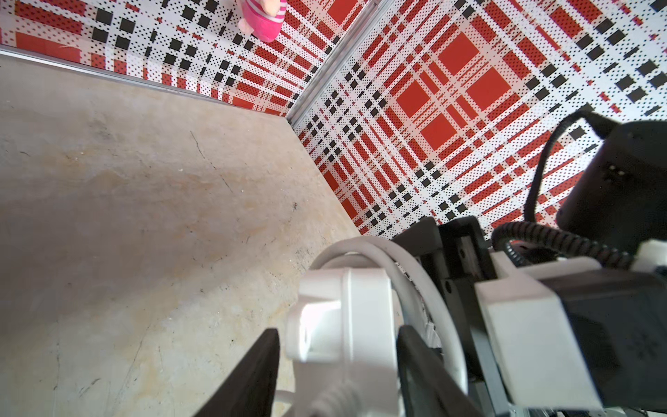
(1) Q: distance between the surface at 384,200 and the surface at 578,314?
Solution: 69.1 centimetres
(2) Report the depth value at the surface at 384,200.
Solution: 75.4 centimetres
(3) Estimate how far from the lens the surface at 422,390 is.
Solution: 6.3 centimetres
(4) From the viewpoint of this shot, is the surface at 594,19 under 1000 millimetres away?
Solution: yes
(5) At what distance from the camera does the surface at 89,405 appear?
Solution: 21.2 centimetres
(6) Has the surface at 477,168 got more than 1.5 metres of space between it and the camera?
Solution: no
